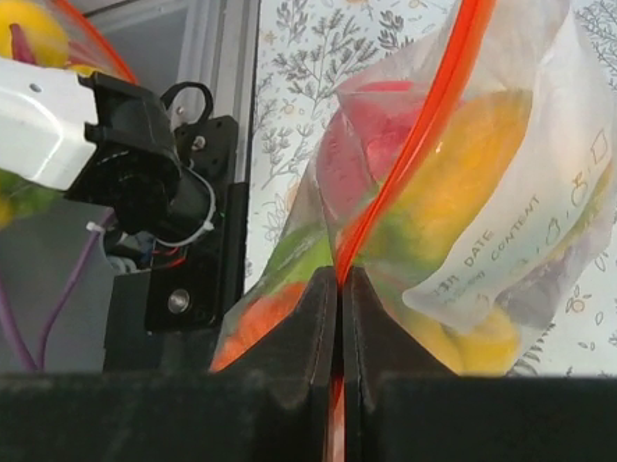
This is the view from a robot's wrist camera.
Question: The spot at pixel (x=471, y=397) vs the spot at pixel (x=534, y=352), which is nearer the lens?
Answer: The spot at pixel (x=471, y=397)

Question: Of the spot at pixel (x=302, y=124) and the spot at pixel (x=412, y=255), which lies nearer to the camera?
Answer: The spot at pixel (x=412, y=255)

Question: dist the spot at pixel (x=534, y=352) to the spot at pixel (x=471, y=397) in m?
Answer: 0.339 m

